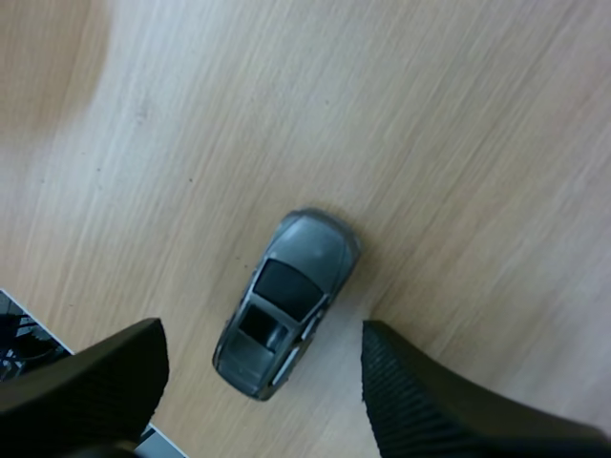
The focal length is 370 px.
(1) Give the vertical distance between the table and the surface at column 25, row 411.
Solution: Its height is 6.3 cm.
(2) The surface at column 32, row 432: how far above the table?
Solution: It's 6.2 cm up.
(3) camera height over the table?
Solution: The camera is at 9.7 cm.
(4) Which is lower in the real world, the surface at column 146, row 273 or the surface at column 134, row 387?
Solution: The surface at column 146, row 273 is lower.
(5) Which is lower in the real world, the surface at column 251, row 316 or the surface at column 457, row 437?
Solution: It's the surface at column 251, row 316.
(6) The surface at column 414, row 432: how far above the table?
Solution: It's 2.9 cm up.
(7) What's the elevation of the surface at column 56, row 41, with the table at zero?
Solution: It's 0.0 cm up.
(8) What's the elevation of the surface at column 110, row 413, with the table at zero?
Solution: Its height is 4.3 cm.
